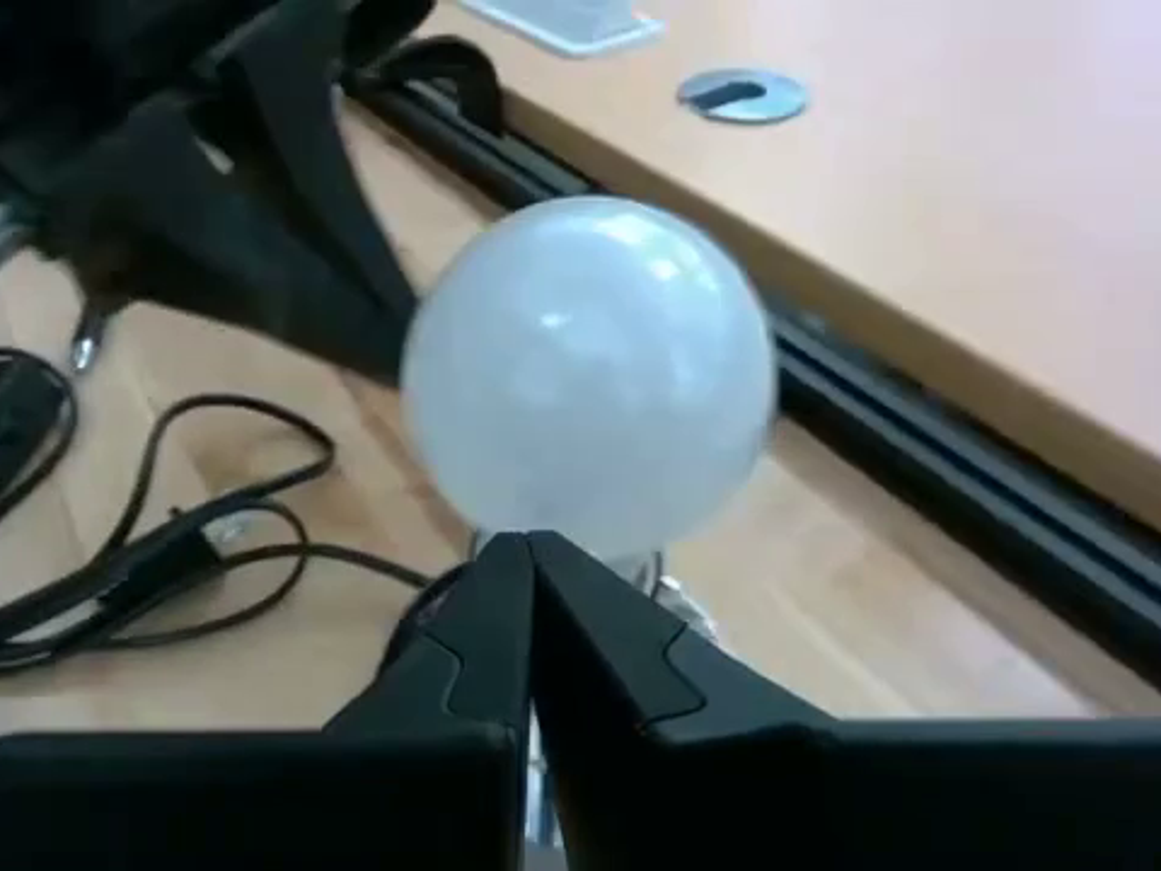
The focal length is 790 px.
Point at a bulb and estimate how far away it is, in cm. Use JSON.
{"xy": [591, 376], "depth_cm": 11.6}
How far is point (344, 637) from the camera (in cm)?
24.4
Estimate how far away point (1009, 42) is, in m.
0.503
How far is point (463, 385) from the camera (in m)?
0.123
